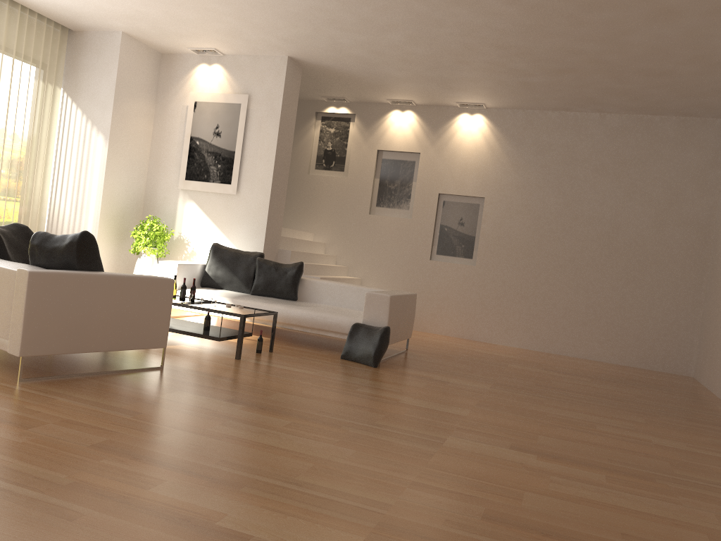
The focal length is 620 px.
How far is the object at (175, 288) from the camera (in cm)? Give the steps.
Edge pixels: (176, 275), (174, 299)
Physical size: about 25.1 cm
Apparent size = sqrt((176 - 174)^2 + (299 - 275)^2) = 24 px
Distance from the camera = focal length * physical size / apparent size = 620 * 25.1 / 24 = 648.4 cm
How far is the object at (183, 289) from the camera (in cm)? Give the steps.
Edge pixels: (184, 277), (182, 301)
Physical size: about 24.6 cm
Apparent size = sqrt((184 - 182)^2 + (301 - 277)^2) = 24 px
Distance from the camera = focal length * physical size / apparent size = 620 * 24.6 / 24 = 635.5 cm
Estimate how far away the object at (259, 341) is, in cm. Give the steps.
Edge pixels: (261, 330), (258, 353)
Physical size: about 24.0 cm
Apparent size = sqrt((261 - 258)^2 + (353 - 330)^2) = 23 px
Distance from the camera = focal length * physical size / apparent size = 620 * 24.0 / 23 = 647.0 cm
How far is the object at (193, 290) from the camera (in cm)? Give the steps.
Edge pixels: (194, 278), (191, 303)
Physical size: about 25.4 cm
Apparent size = sqrt((194 - 191)^2 + (303 - 278)^2) = 25 px
Distance from the camera = focal length * physical size / apparent size = 620 * 25.4 / 25 = 629.9 cm
